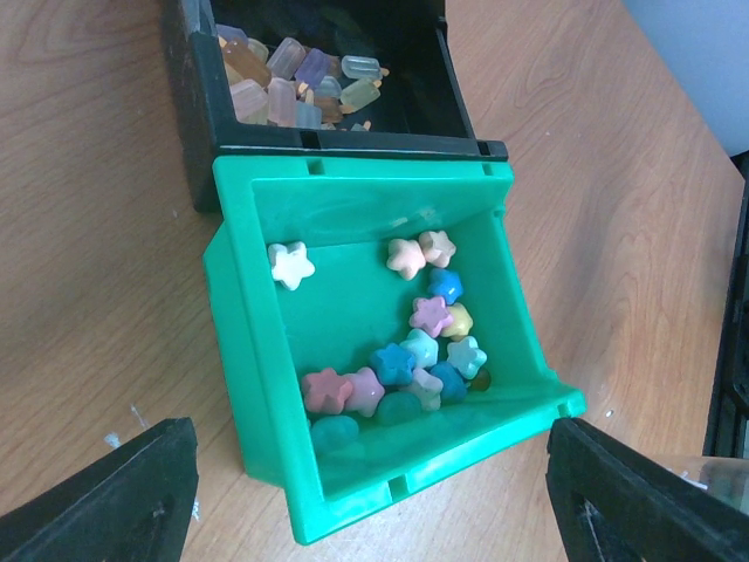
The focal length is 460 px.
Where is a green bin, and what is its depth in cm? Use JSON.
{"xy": [344, 205], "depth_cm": 19.4}
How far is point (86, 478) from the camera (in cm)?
6.8
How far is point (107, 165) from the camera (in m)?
0.201
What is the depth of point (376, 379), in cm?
22.5
